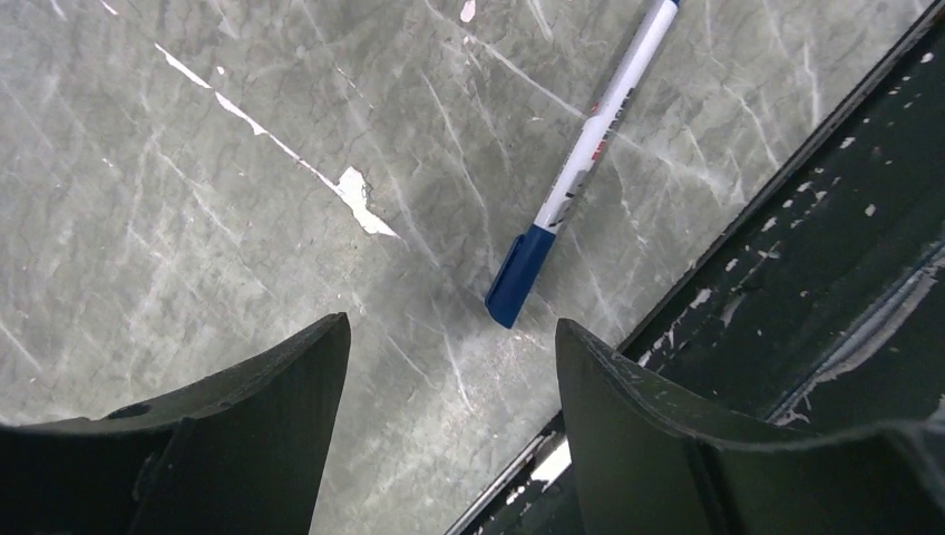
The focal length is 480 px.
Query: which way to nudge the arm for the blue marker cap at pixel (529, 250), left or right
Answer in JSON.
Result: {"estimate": "right"}
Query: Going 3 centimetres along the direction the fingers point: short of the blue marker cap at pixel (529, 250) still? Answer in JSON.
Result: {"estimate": true}
